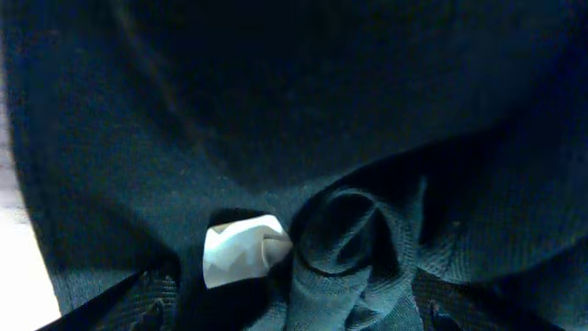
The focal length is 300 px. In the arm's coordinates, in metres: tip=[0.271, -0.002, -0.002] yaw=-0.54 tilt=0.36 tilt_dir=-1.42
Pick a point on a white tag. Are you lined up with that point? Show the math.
White tag: at (244, 250)
Where the gripper would land: (293, 271)
Offset right in the picture ≈ -0.014 m
Offset up in the picture ≈ 0.009 m
Picture right, in the arm's axes = (cos(yaw), sin(yaw)) = (cos(-0.54), sin(-0.54)) = (0.858, -0.514)
Picture up, in the arm's axes = (-sin(yaw), cos(yaw)) = (0.514, 0.858)
Move = offset right × picture right + offset up × picture up = -0.014 × (0.858, -0.514) + 0.009 × (0.514, 0.858) = (-0.007, 0.015) m
New position = tip + move = (0.271, -0.002) + (-0.007, 0.015) = (0.264, 0.013) m
Length of the move = √((-0.007)² + 0.015²) = 0.017 m
Lined up (within 0.02 m)? 0.017 < 0.02, so yes
